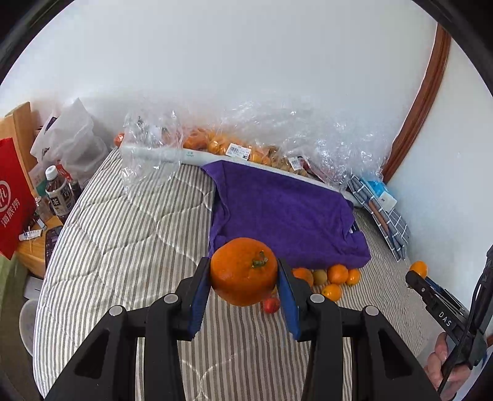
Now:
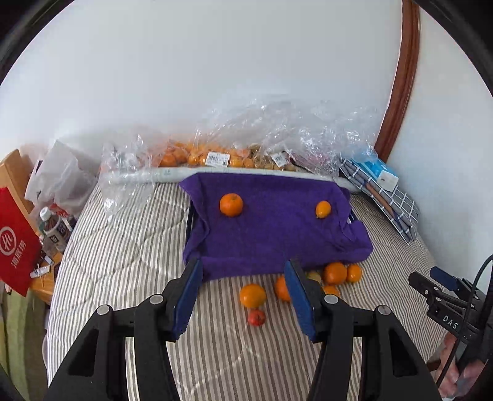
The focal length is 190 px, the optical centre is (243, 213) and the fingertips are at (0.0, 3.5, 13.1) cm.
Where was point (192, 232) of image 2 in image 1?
[216, 214]
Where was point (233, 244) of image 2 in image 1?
[250, 232]
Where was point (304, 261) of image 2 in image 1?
[311, 259]
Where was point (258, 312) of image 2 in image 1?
[272, 300]
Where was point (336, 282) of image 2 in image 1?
[338, 282]
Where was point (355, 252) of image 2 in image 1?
[355, 258]
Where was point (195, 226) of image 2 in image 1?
[217, 210]
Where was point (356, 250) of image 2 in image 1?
[356, 257]
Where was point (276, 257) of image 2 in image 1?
[287, 250]
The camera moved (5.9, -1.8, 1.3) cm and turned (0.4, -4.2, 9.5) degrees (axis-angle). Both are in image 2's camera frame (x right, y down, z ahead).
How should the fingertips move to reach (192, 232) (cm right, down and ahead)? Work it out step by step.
In image 1: (216, 214)
Lens distortion: small
Corrected for the turn = (216, 214) rotated by (-0.4, 4.2, -9.5) degrees = (231, 219)
Shift in x = 231 - 192 = 39 px
Pixels from centre = 231 - 243 = -12 px
Depth = (focal length · move right - pixels from centre · move ahead) / shift = (190 · 5.9 - (-12) · 1.3) / 39 = (1121 - (-15.6)) / 39 = 1136.6 / 39 = 29.1 cm
Right of the camera ≈ -8.1 cm
Down from the camera ≈ 2.9 cm
Offset = (right, down, depth) - fingertips = (-8.1, 2.9, 29.1) - (0.0, 3.5, 13.1) = (-8.1, -0.6, 16.0) cm
Between the fingers? no
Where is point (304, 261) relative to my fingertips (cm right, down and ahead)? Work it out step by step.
In image 1: (311, 259)
Lens distortion: too large to triangulate
Depth by eye ≈ 26.5 cm
Right of the camera ≈ 9.0 cm
Down from the camera ≈ 7.0 cm
Offset = (right, down, depth) - fingertips = (9.0, 7.0, 26.5) - (0.0, 3.5, 13.1) = (9.0, 3.5, 13.4) cm
Between the fingers? no
